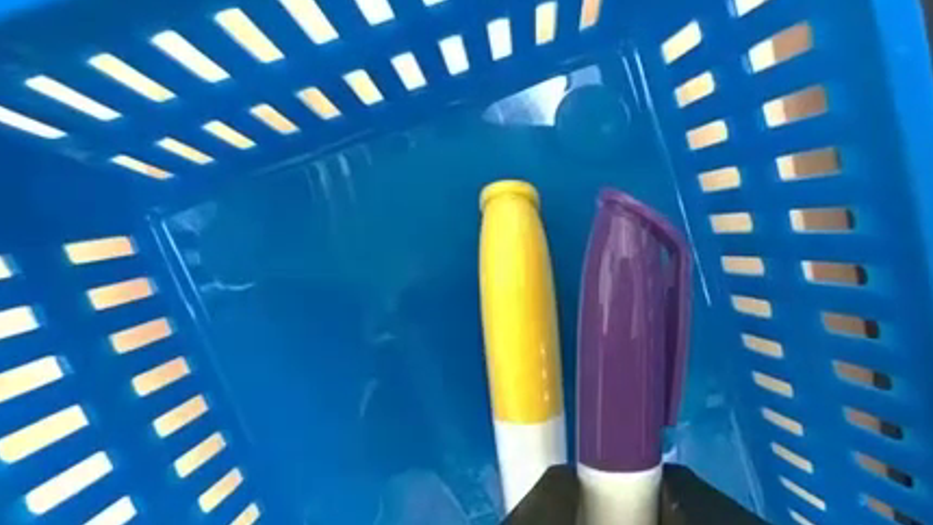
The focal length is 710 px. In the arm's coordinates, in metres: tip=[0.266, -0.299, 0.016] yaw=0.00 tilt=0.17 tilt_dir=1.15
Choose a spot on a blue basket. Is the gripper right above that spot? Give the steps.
Blue basket: pixel (113, 257)
Going straight down, the gripper lands at: (616, 488)
Error right in the image ~ -0.078 m
Error up in the image ~ 0.035 m
Image right, in the arm's axes = (cos(yaw), sin(yaw)) = (cos(0.00), sin(0.00)) = (1.000, 0.000)
Image up, in the arm's axes = (-sin(yaw), cos(yaw)) = (0.000, 1.000)
Move = error right * image right + error up * image up = -0.078 * (1.000, 0.000) + 0.035 * (0.000, 1.000) = (-0.078, 0.035) m
New position = tip + move = (0.266, -0.299) + (-0.078, 0.035) = (0.188, -0.264) m
Distance to move = sqrt((-0.078)**2 + 0.035**2) = 0.085 m
Lined up (within 0.02 m)? 0.085 >= 0.02, so no
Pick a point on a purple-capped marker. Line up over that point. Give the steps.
Purple-capped marker: pixel (623, 343)
Going straight down, the gripper lands at: (616, 488)
Error right in the image ~ -0.001 m
Error up in the image ~ 0.023 m
Image right, in the arm's axes = (cos(yaw), sin(yaw)) = (cos(0.00), sin(0.00)) = (1.000, 0.000)
Image up, in the arm's axes = (-sin(yaw), cos(yaw)) = (0.000, 1.000)
Move = error right * image right + error up * image up = -0.001 * (1.000, 0.000) + 0.023 * (0.000, 1.000) = (-0.001, 0.023) m
New position = tip + move = (0.266, -0.299) + (-0.001, 0.023) = (0.265, -0.276) m
Distance to move = sqrt((-0.001)**2 + 0.023**2) = 0.023 m
Lined up to begin with (within 0.02 m)? 0.023 >= 0.02, so no
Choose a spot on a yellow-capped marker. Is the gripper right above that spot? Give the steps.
Yellow-capped marker: pixel (519, 300)
Going straight down, the gripper lands at: (616, 488)
Error right in the image ~ -0.015 m
Error up in the image ~ 0.028 m
Image right, in the arm's axes = (cos(yaw), sin(yaw)) = (cos(0.00), sin(0.00)) = (1.000, 0.000)
Image up, in the arm's axes = (-sin(yaw), cos(yaw)) = (0.000, 1.000)
Move = error right * image right + error up * image up = -0.015 * (1.000, 0.000) + 0.028 * (0.000, 1.000) = (-0.015, 0.028) m
New position = tip + move = (0.266, -0.299) + (-0.015, 0.028) = (0.251, -0.271) m
Distance to move = sqrt((-0.015)**2 + 0.028**2) = 0.032 m
Lined up (within 0.02 m)? 0.032 >= 0.02, so no
